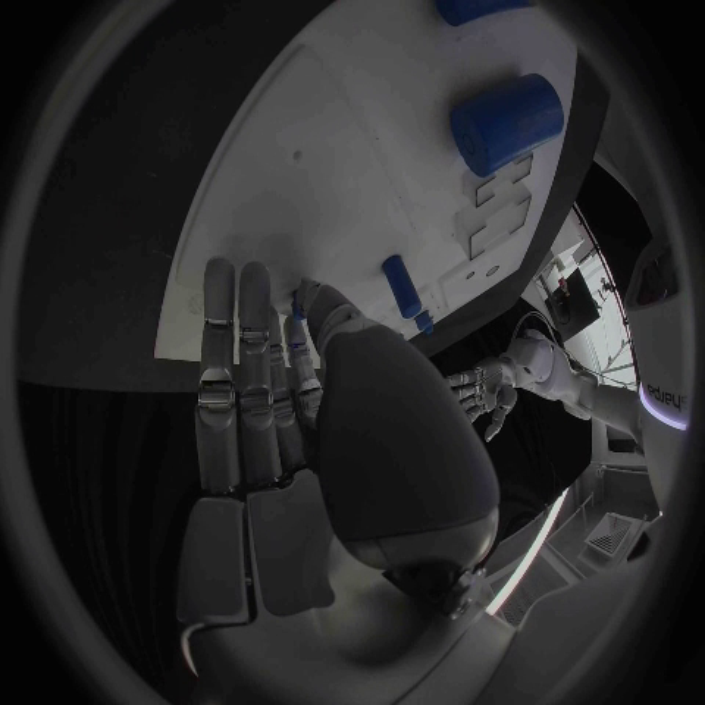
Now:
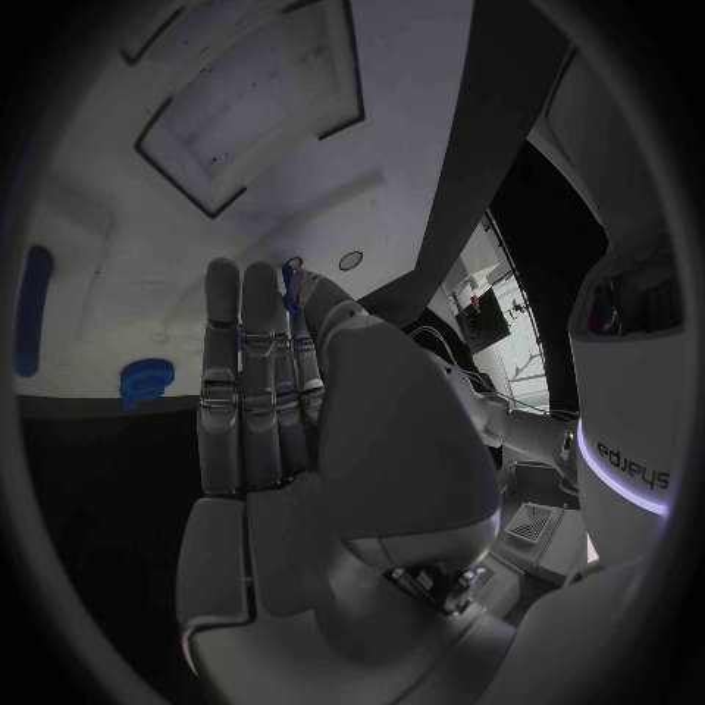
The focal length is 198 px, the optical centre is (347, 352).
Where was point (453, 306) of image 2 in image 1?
[541, 290]
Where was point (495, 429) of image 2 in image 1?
[586, 402]
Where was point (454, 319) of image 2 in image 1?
[544, 304]
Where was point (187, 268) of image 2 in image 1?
[429, 277]
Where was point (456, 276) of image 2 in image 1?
[545, 263]
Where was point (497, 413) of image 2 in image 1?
[587, 387]
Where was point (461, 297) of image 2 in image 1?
[549, 280]
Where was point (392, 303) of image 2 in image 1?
[501, 293]
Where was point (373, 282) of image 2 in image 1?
[496, 281]
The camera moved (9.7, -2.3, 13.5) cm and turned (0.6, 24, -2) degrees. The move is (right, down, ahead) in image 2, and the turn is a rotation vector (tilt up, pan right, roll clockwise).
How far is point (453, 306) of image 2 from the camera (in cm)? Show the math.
In image 1: (541, 290)
Lens distortion: too large to triangulate
Depth by eye ≈ 157.1 cm
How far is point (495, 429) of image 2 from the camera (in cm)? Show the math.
In image 1: (586, 402)
Lens distortion: too large to triangulate
Depth by eye ≈ 39.8 cm
